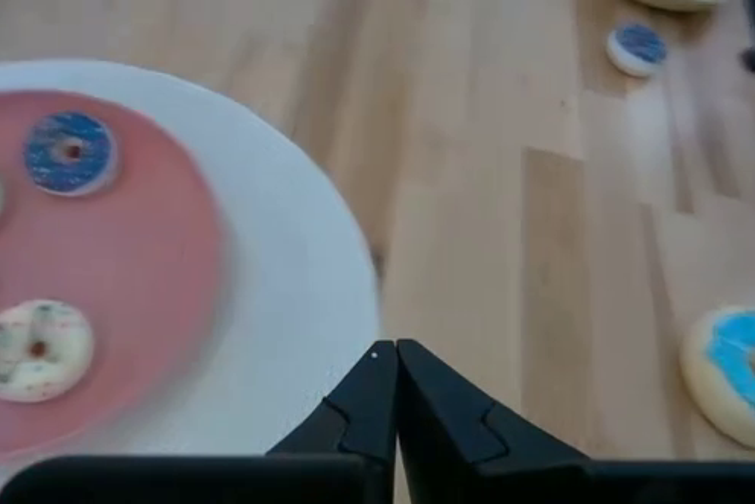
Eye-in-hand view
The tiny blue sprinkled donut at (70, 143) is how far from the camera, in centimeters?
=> 26.8 centimeters.
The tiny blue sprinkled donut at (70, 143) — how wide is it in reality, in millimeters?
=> It measures about 48 millimeters.
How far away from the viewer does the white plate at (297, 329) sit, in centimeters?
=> 26.9 centimeters, roughly.
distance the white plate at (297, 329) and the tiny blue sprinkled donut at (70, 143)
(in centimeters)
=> Straight line: 16.1 centimeters.
